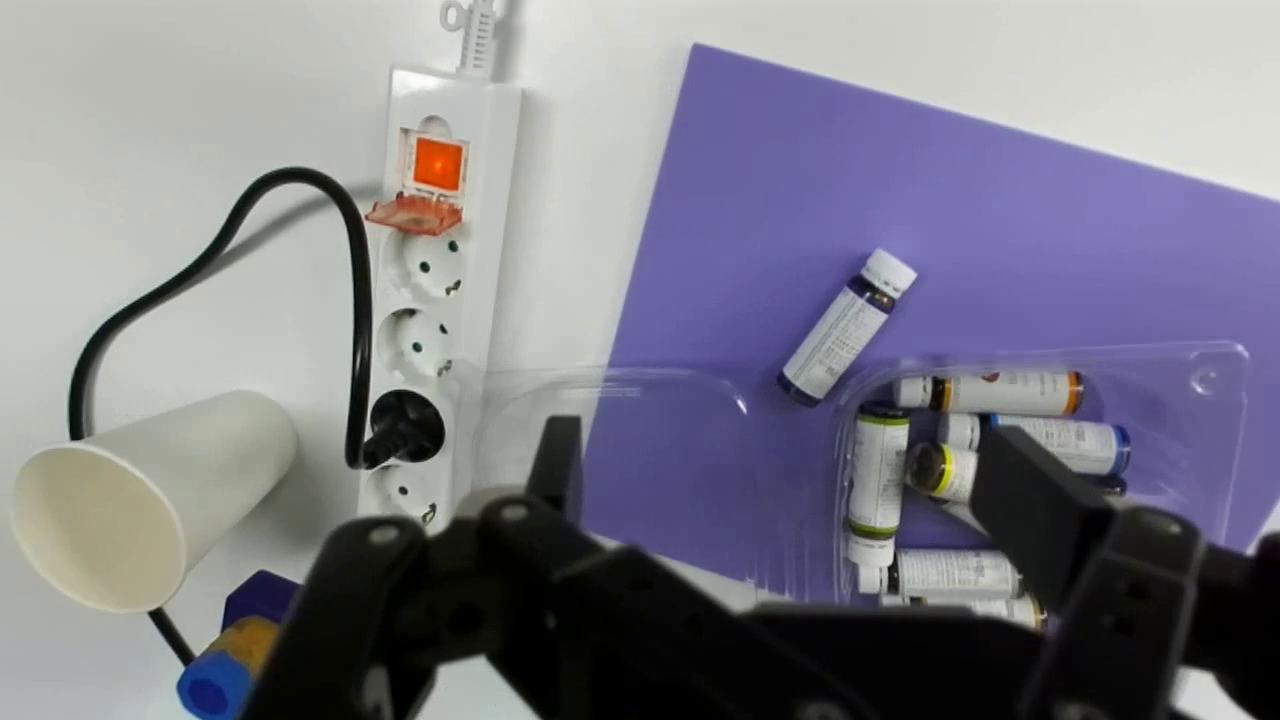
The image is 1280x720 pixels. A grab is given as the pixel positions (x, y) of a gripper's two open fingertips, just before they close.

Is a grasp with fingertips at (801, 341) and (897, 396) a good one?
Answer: No

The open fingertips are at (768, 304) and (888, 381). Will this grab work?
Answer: No

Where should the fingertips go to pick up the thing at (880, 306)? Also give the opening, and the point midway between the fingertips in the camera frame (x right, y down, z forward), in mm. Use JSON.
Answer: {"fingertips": [[802, 299], [879, 351]], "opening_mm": 46, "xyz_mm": [97, -19, 359]}

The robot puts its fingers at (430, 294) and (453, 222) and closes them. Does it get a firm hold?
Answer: No

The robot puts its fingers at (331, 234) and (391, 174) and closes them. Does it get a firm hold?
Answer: Yes

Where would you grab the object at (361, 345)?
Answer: [[311, 204], [326, 137]]

